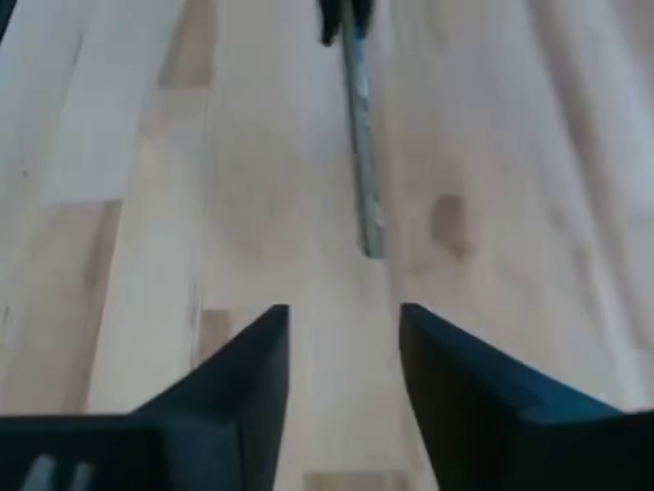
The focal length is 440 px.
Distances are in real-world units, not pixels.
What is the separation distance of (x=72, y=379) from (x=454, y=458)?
6.44 inches

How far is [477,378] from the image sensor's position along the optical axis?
0.070 m

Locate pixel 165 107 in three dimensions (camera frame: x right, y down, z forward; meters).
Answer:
(-0.087, -0.075, 0.233)

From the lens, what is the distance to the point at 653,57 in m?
0.241

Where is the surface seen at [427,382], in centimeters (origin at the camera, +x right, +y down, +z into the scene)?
(1.9, 2.7, 8.7)

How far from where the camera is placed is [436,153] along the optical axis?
219 millimetres

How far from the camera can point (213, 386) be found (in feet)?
0.210

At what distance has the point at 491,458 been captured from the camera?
0.212 ft

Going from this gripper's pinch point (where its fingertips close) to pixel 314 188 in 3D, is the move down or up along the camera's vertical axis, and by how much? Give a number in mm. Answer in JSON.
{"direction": "up", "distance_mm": 46}

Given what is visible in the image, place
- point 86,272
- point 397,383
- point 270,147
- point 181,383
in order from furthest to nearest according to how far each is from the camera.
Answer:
1. point 270,147
2. point 86,272
3. point 397,383
4. point 181,383

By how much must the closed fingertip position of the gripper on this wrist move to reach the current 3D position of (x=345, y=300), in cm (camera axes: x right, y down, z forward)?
(0.2, 0.5, 8.0)

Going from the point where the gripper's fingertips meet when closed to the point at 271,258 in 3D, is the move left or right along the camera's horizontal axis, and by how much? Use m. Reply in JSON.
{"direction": "left", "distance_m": 0.030}

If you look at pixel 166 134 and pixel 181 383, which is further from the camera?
pixel 166 134

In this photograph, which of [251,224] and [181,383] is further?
[251,224]

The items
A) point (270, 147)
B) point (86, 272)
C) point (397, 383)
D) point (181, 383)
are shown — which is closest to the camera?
point (181, 383)

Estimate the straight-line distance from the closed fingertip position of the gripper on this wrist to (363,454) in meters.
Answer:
0.083

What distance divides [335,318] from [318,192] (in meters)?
0.061

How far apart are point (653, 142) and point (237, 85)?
8.31 inches

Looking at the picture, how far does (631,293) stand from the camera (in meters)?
0.190

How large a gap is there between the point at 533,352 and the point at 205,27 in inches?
9.58

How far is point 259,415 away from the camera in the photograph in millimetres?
67

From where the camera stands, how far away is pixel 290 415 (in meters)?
0.172

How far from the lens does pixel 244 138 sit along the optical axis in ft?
0.736

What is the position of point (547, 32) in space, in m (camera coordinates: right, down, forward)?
(0.123, -0.119, 0.251)

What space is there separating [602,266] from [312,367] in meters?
0.132
